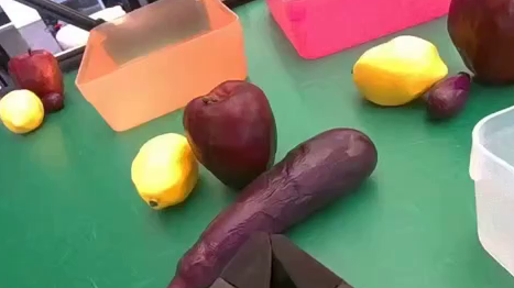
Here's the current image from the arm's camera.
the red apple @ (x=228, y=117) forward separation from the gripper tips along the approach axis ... 13.3 centimeters.
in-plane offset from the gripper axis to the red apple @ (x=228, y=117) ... 1.7 centimeters to the left and 1.7 centimeters up.
